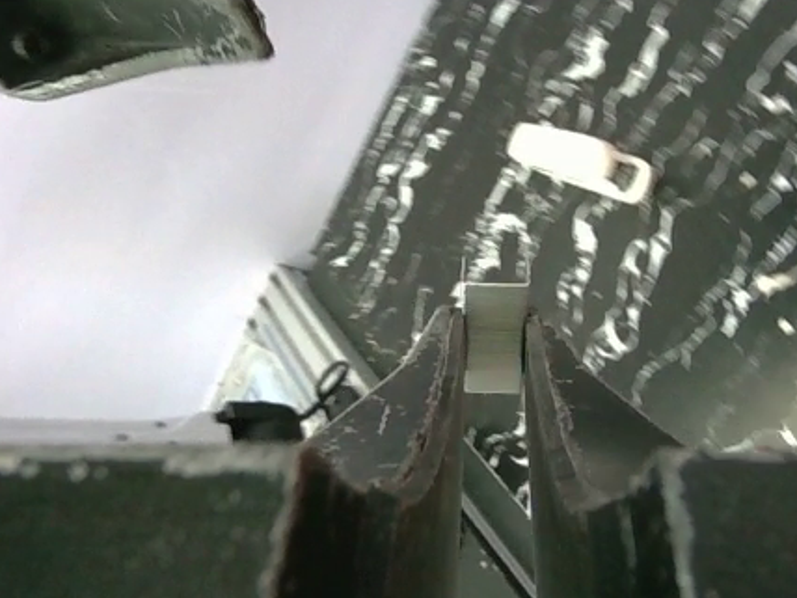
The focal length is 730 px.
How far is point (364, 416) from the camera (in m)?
0.09
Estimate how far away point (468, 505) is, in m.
0.53
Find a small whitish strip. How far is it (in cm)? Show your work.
Location: (496, 343)
Edges: (495, 284), (495, 394)
Span in the image = 394 - 284 = 110 px
True span ≈ 2.3 cm
Distance from the camera = focal length × true span / span in the image = 730 × 2.3 / 110 = 15.3 cm
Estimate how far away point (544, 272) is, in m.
0.53
